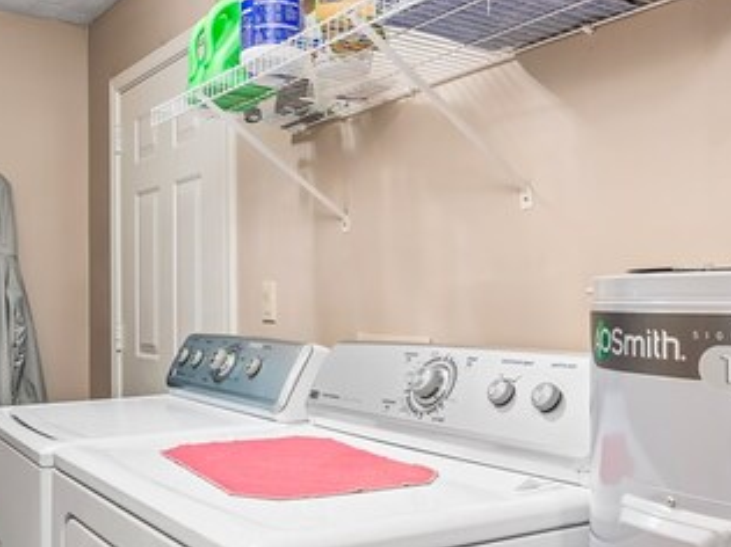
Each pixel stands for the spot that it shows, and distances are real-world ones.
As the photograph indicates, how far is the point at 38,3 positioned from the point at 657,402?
3254 mm

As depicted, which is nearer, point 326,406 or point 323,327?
point 326,406

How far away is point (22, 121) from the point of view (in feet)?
11.4

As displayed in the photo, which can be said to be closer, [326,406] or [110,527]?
[110,527]

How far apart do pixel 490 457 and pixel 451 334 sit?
541mm

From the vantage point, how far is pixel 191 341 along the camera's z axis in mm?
2146

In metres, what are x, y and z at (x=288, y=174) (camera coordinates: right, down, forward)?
(-0.20, -0.25, 2.17)

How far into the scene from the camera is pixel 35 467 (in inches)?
55.9

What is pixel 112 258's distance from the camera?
10.8ft

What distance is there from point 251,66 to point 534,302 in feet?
2.37

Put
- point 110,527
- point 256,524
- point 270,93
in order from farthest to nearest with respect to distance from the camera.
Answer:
point 270,93 → point 110,527 → point 256,524

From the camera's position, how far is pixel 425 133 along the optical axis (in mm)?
1846

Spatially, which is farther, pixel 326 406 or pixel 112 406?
pixel 112 406

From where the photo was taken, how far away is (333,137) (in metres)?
2.13

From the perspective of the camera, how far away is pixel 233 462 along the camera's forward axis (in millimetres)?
1237

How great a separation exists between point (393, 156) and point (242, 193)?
0.69 meters

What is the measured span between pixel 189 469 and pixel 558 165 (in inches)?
32.7

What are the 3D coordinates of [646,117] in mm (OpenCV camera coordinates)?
(442, -248, 1404)

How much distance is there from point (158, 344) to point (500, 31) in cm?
187

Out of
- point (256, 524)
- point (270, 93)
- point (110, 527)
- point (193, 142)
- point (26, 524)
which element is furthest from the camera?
point (193, 142)

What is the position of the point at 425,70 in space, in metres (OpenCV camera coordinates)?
(0.12, -0.41, 1.76)

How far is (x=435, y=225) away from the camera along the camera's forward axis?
1816mm

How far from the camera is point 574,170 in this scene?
5.00 feet
